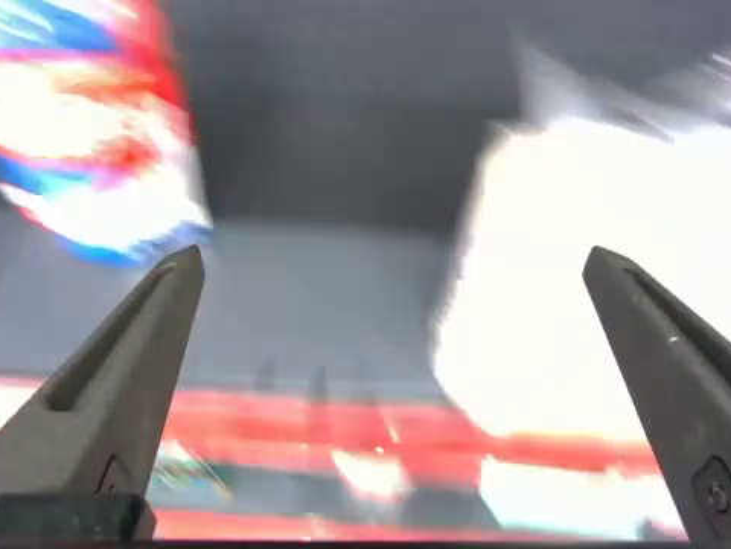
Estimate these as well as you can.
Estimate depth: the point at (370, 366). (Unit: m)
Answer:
0.315 meters.
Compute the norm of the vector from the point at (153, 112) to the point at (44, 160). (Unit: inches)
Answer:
2.9 inches.
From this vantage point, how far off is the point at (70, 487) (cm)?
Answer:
6.4 centimeters.
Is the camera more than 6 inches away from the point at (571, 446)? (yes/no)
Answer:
Yes.
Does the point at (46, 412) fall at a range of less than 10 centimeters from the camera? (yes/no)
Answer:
Yes.
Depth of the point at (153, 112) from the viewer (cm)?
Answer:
30.9 centimeters.
